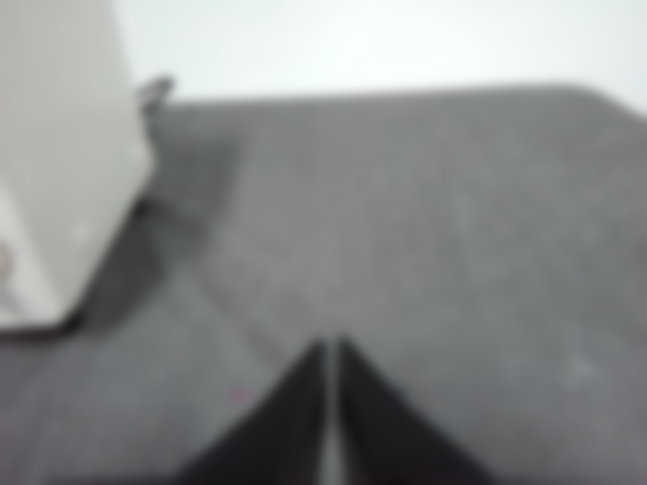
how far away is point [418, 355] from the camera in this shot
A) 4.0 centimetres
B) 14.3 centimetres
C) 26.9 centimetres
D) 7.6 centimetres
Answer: C) 26.9 centimetres
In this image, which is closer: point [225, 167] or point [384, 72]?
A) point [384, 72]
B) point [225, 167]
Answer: B) point [225, 167]
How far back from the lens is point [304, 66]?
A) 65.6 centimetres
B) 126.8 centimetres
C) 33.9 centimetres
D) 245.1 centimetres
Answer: A) 65.6 centimetres
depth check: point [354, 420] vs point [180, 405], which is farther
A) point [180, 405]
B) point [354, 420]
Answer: A) point [180, 405]
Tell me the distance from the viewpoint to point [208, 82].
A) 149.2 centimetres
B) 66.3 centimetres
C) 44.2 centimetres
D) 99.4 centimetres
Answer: B) 66.3 centimetres
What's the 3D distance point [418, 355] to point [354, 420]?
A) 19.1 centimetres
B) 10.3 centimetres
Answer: A) 19.1 centimetres
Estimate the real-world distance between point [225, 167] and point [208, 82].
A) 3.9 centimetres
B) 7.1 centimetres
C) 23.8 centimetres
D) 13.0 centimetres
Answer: C) 23.8 centimetres
